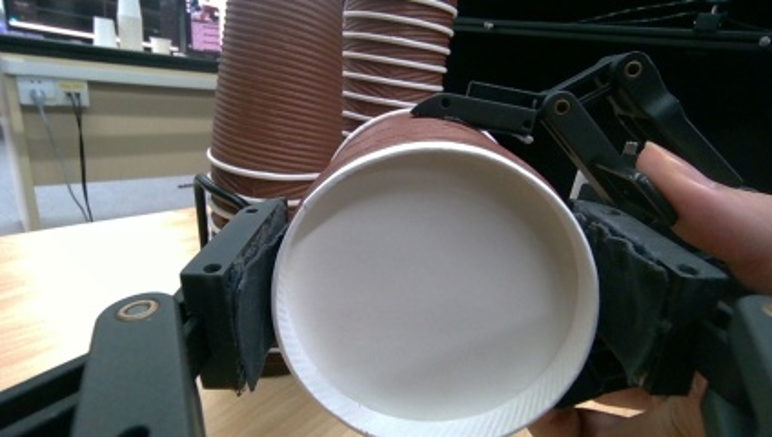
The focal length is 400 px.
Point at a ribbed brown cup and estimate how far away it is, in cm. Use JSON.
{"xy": [279, 81], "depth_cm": 21.6}
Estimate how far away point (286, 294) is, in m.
0.087
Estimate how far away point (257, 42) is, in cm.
21.1
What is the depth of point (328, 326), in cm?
8.8
